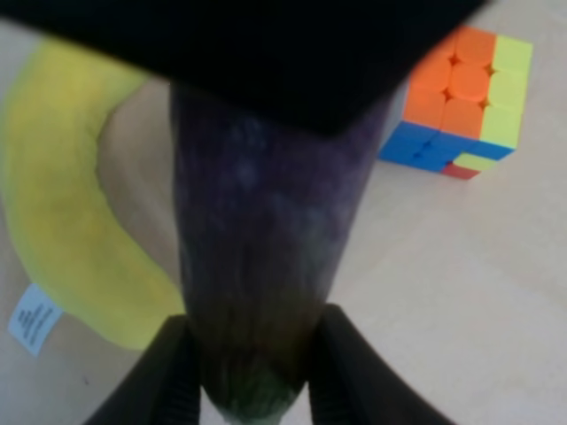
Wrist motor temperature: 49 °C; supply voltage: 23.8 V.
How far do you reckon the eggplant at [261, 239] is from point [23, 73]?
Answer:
It's about 215 millimetres.
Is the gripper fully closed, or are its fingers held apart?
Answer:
Its fingers are held apart.
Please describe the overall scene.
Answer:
A dark purple, elongated object with a greenish end occupies the centre of the view, close to the camera and near the black gripper fingers. A yellow, curved, soft-looking item with a white tag lies to the left, and a colourful puzzle cube sits at the upper right. Both rest on a pale, plain surface.
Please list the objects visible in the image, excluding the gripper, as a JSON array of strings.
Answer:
["yellow curved plush object with a white tag", "dark purple elongated object with a green end", "multicoloured puzzle cube", "pale surface"]
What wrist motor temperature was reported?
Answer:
49 °C
